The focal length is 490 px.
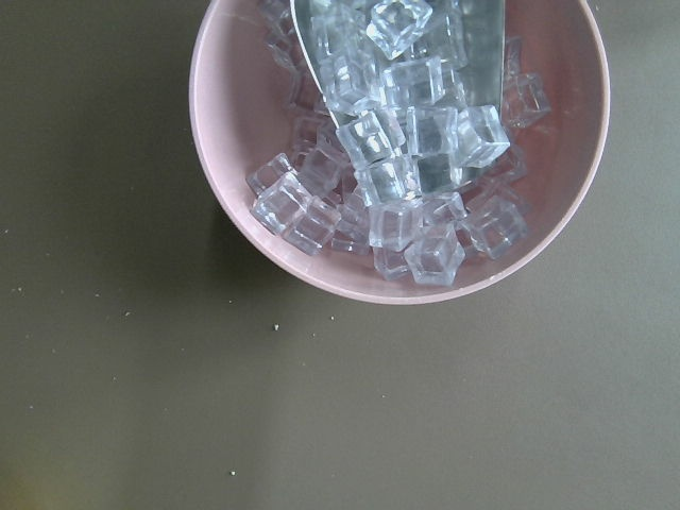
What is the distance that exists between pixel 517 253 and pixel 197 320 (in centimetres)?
20.7

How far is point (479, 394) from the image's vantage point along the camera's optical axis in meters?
0.328

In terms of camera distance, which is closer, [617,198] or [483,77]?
[483,77]

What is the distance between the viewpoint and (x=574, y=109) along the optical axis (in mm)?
258

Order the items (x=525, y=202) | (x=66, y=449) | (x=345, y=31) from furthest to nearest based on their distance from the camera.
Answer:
(x=66, y=449)
(x=525, y=202)
(x=345, y=31)

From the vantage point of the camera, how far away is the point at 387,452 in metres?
0.327

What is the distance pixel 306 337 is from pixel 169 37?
222mm

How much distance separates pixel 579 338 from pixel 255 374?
218mm

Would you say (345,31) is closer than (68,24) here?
Yes

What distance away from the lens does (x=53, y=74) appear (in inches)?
12.99

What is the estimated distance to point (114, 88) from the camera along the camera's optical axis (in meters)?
0.330

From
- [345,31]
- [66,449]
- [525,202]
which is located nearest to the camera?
[345,31]

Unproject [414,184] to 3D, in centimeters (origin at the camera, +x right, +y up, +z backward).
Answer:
(3.8, 3.5, -25.1)

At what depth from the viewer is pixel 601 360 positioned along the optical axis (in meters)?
0.329

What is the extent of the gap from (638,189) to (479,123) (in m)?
0.164

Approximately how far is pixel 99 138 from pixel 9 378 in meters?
0.171

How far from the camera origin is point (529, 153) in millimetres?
288

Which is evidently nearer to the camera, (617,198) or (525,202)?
(525,202)

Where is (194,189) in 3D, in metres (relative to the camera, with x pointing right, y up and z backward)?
(-0.098, 0.043, -0.330)

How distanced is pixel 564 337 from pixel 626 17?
22.2 centimetres

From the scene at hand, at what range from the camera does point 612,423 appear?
32.8 centimetres

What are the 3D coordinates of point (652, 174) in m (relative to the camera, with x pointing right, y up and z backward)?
(0.211, 0.053, -0.332)

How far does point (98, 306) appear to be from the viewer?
0.327 m
